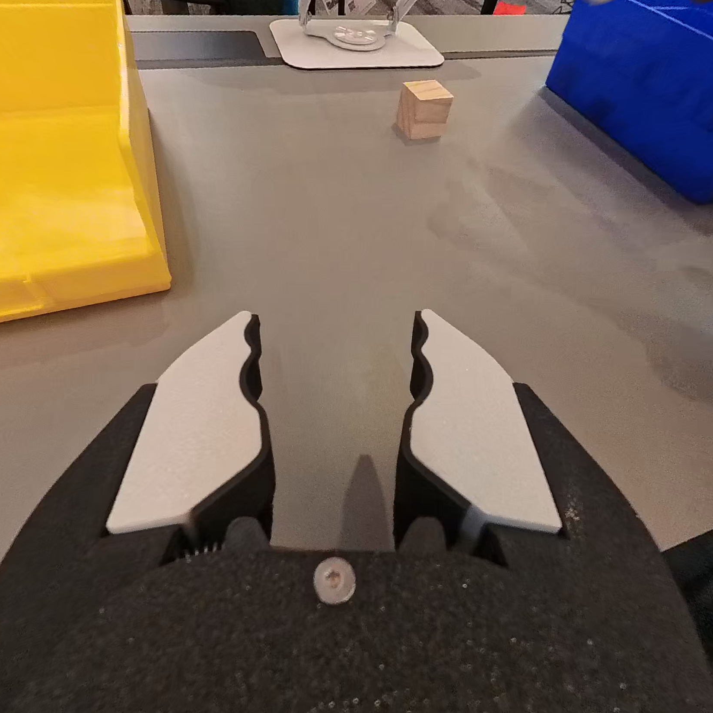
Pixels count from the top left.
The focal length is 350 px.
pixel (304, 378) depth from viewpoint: 20.9 centimetres
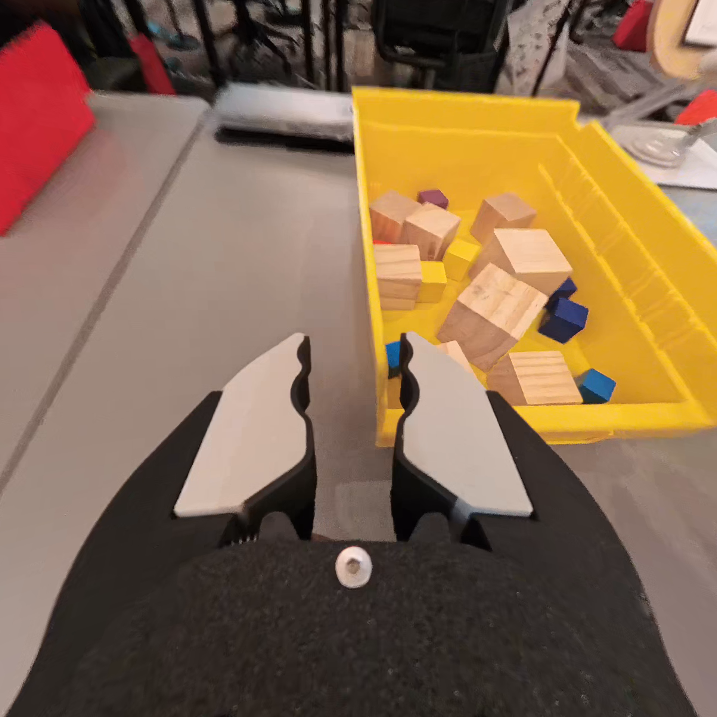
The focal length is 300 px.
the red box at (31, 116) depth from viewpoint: 34.9 centimetres
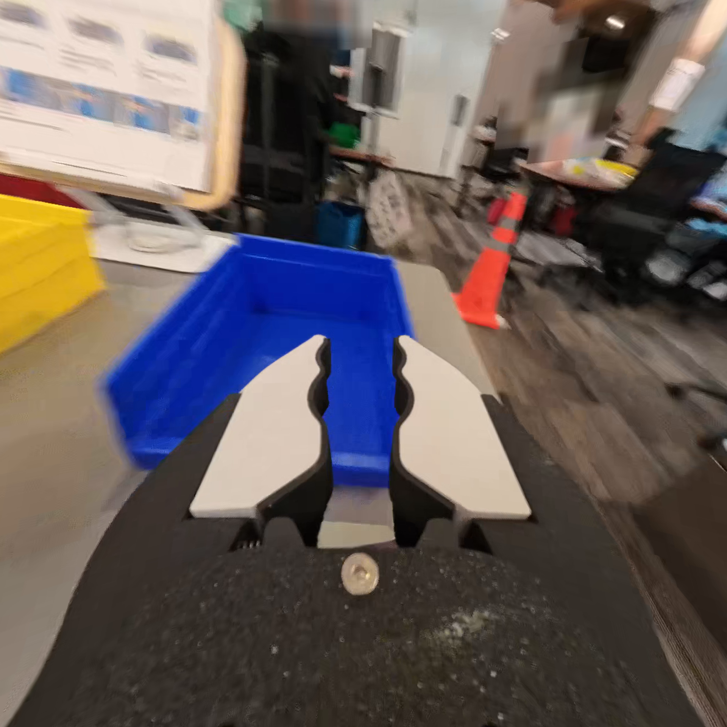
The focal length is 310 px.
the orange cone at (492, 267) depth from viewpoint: 177.3 centimetres
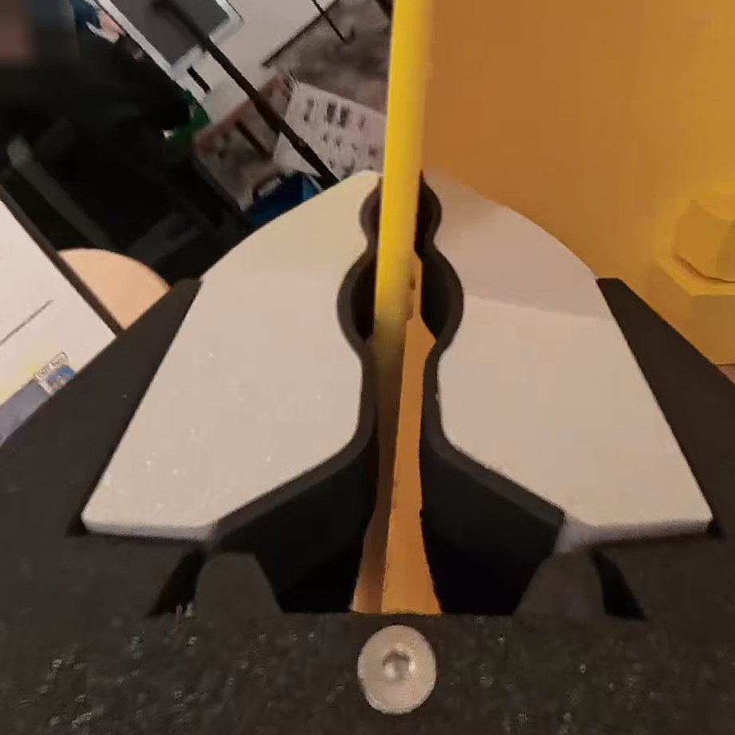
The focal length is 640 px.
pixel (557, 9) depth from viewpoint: 15.2 centimetres
